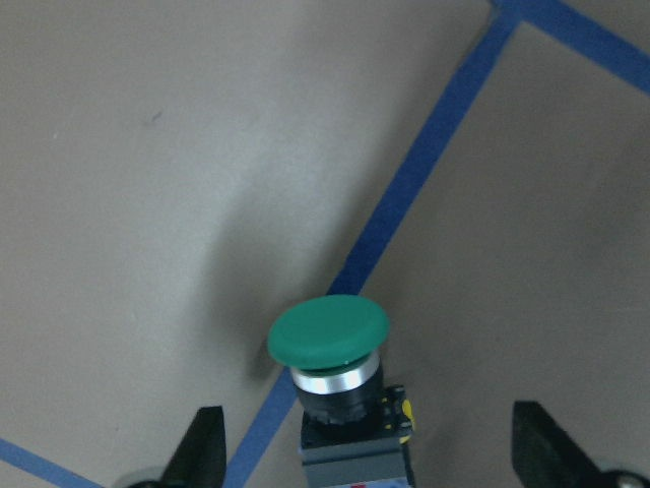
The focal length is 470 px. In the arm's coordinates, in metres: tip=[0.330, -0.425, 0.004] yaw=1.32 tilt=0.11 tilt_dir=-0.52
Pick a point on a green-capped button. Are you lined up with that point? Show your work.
Green-capped button: pixel (330, 330)
Going straight down, the gripper lands at: (364, 414)
Error right in the picture ~ -0.010 m
Error up in the picture ~ 0.034 m
Picture right, in the arm's axes = (cos(yaw), sin(yaw)) = (cos(1.32), sin(1.32)) = (0.248, 0.969)
Picture up, in the arm's axes = (-sin(yaw), cos(yaw)) = (-0.969, 0.248)
Move = error right * picture right + error up * picture up = -0.010 * (0.248, 0.969) + 0.034 * (-0.969, 0.248) = (-0.035, -0.001) m
Goal = tip + move = (0.330, -0.425) + (-0.035, -0.001) = (0.295, -0.426) m
Distance to move = sqrt((-0.035)**2 + (-0.001)**2) = 0.035 m
Lined up (within 0.02 m)? 0.035 >= 0.02, so no
